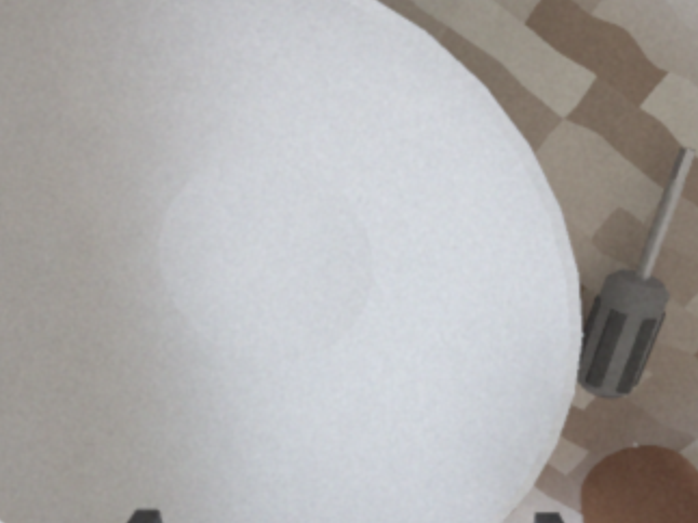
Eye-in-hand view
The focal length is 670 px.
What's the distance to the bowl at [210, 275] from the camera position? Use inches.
9.7

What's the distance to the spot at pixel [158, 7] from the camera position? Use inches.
7.0

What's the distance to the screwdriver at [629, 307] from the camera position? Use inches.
8.5

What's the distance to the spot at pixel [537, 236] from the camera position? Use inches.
6.8

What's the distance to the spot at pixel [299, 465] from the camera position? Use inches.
9.7

